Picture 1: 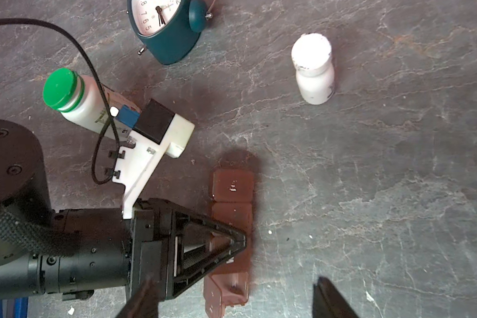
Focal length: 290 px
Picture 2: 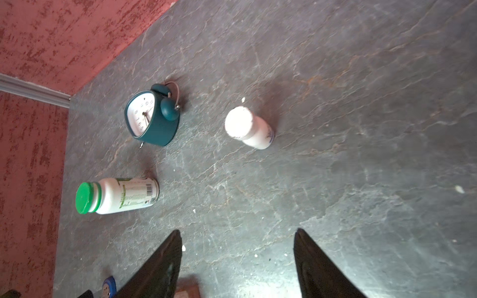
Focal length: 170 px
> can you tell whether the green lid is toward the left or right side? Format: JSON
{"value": "left"}
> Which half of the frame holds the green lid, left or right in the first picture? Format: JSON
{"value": "left"}
